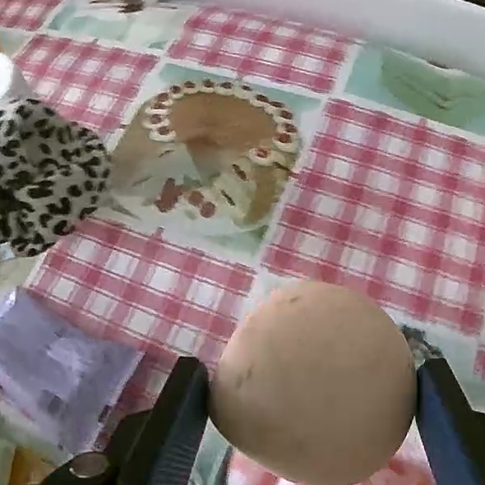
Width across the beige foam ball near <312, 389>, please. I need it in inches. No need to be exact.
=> approximately 2 in
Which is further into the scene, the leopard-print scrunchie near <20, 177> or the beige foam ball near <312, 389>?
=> the leopard-print scrunchie
